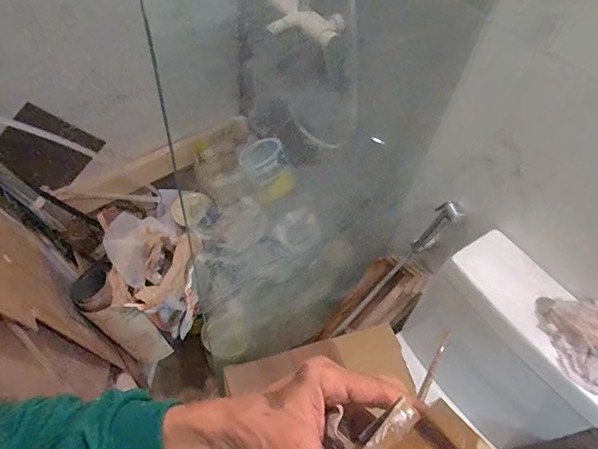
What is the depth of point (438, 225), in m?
1.040
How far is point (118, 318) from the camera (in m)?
1.303
